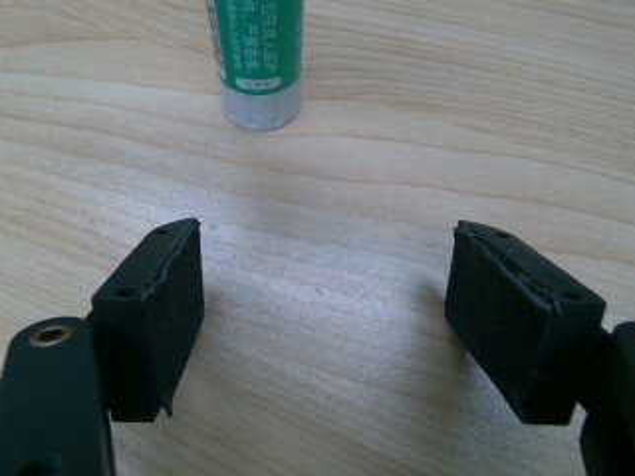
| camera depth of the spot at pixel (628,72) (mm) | 155 |
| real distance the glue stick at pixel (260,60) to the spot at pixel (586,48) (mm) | 123 |
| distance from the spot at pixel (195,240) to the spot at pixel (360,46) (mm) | 106 |
